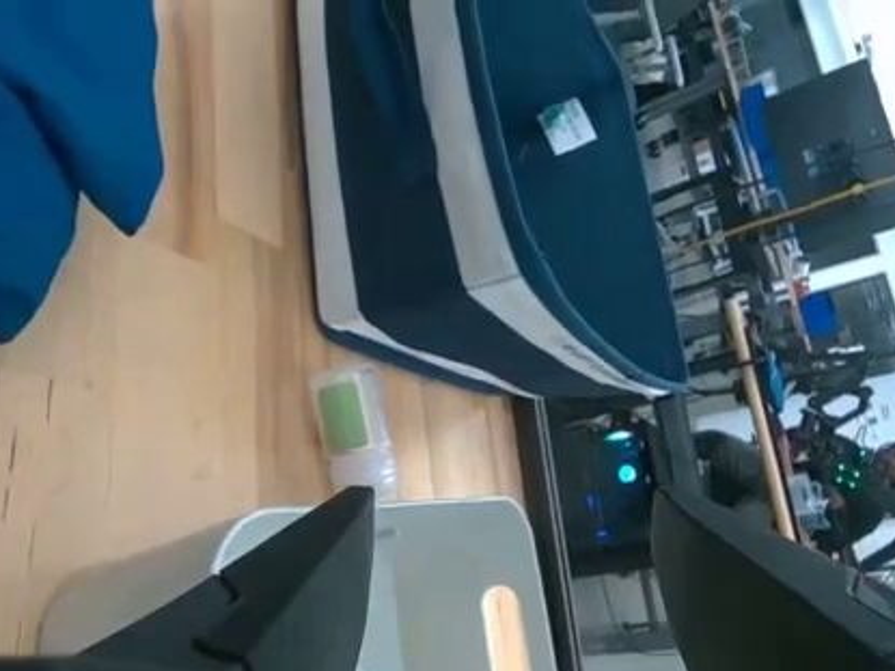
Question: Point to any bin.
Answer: (488, 195)

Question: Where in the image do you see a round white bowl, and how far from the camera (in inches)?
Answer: There isn't a round white bowl in this view.

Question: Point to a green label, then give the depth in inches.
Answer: (350, 421), 13 inches

